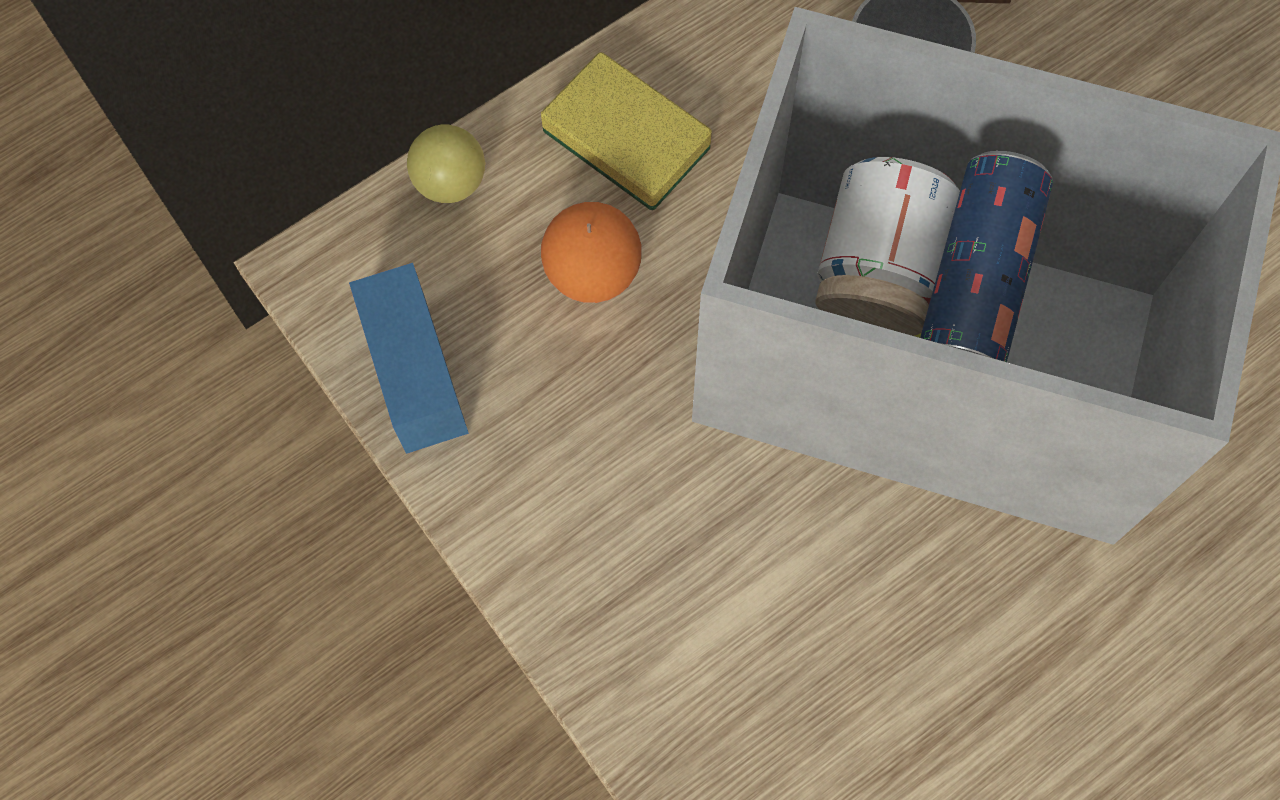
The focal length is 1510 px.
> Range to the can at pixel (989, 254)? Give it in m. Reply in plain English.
The camera sees the can at pixel (989, 254) at a depth of 0.897m.
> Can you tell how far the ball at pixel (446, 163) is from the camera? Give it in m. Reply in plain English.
The picture puts the ball at pixel (446, 163) at a depth of 1.077m.
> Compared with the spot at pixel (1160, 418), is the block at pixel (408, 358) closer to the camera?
nope
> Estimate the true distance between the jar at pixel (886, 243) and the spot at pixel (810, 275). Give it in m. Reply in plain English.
A string stretched from the jar at pixel (886, 243) to the spot at pixel (810, 275) would measure 0.184m.
